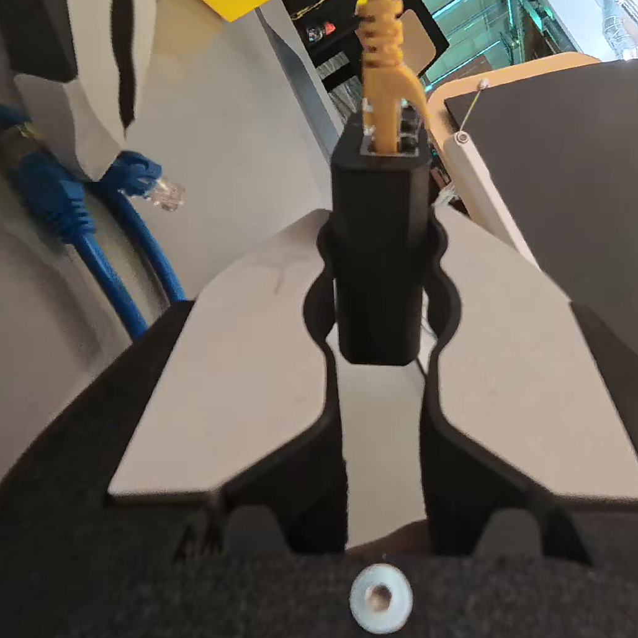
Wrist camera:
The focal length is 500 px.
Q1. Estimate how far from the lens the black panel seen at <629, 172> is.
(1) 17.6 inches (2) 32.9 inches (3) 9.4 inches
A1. (1)

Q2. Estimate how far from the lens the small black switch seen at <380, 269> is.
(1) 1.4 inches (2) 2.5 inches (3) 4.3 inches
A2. (3)

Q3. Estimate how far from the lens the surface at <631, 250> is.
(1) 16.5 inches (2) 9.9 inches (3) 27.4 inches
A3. (1)

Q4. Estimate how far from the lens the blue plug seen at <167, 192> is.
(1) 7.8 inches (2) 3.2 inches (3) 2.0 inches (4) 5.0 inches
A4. (1)

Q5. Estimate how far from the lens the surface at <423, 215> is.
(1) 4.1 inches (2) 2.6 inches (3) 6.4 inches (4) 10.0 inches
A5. (1)

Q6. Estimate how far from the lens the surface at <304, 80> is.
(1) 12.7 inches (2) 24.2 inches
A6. (2)

